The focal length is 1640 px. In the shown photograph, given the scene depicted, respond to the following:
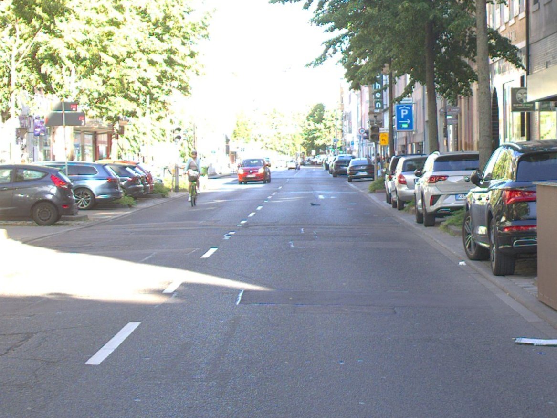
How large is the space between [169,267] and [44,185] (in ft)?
58.8

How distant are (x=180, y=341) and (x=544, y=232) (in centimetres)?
773

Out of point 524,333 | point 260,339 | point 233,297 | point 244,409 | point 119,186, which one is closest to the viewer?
point 244,409

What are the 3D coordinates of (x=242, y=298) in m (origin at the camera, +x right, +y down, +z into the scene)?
(-0.37, 0.91, 16.80)

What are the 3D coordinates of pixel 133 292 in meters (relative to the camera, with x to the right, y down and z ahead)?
(-1.56, 0.89, 17.63)

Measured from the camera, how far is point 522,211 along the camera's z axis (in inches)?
774

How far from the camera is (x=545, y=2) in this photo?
157ft

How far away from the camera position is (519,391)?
10.6 m

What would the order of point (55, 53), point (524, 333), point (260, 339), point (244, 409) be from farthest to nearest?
point (55, 53) → point (524, 333) → point (260, 339) → point (244, 409)

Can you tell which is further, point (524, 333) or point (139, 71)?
point (139, 71)

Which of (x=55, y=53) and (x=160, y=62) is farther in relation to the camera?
(x=160, y=62)

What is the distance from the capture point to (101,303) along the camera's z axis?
16.6m

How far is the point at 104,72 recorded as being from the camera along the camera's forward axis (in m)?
52.4

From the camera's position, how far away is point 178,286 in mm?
18028

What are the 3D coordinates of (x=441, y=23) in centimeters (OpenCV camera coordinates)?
(428, -484, 4278)

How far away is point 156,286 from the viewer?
18056 mm

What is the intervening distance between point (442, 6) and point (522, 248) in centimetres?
2180

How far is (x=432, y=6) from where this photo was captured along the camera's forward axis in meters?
40.0

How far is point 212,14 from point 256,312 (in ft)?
157

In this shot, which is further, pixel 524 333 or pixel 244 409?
pixel 524 333

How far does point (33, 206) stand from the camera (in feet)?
128

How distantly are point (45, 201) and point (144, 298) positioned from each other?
72.9 ft

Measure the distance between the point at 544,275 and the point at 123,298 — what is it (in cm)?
552
